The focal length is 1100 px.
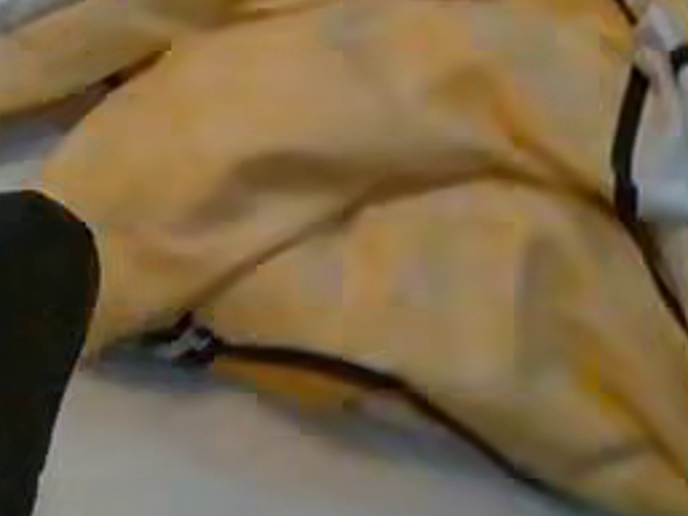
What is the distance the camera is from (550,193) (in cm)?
30.7

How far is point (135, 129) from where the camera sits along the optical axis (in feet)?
1.04

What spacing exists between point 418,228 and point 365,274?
0.064ft

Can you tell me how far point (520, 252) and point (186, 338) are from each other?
0.10 meters

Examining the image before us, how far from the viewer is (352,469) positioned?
31.9cm

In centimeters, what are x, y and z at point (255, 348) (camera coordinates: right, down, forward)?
(-2.4, 2.5, 30.5)

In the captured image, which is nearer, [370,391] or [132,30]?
[370,391]

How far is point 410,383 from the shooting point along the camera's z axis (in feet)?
0.96

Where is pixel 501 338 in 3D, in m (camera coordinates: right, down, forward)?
(0.042, 0.021, 0.296)

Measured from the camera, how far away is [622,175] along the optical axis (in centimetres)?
30.3

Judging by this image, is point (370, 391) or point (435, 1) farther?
point (435, 1)

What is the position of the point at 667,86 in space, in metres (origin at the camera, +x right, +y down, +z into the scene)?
(0.092, -0.049, 0.311)

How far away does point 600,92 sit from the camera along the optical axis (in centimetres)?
31.4

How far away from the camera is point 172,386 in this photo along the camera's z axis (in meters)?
0.33

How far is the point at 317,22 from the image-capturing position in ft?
1.07

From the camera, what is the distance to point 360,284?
299mm

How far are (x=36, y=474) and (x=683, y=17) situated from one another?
0.33m

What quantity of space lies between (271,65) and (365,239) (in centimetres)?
5.9

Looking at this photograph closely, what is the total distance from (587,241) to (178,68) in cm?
13.0

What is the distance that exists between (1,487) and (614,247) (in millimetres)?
245
